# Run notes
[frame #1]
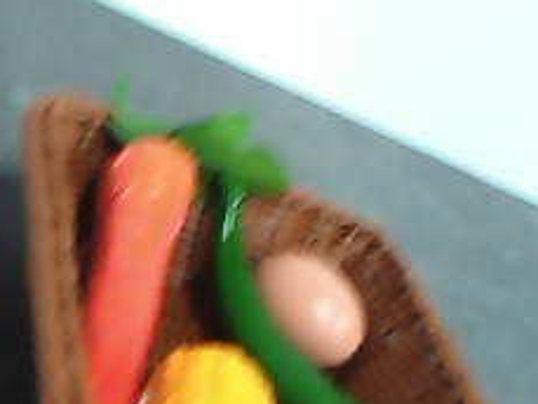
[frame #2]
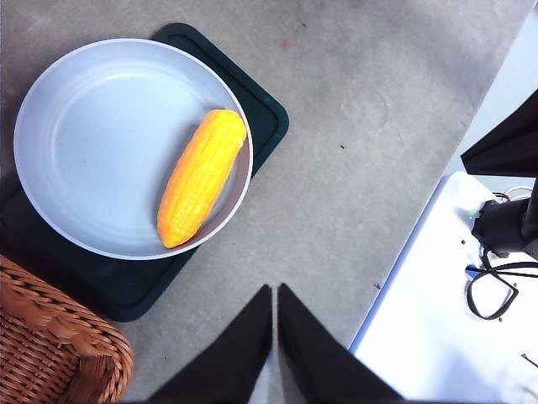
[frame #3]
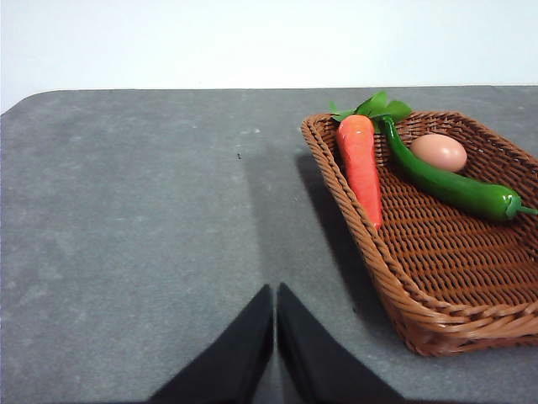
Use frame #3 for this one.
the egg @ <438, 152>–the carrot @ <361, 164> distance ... 10 cm
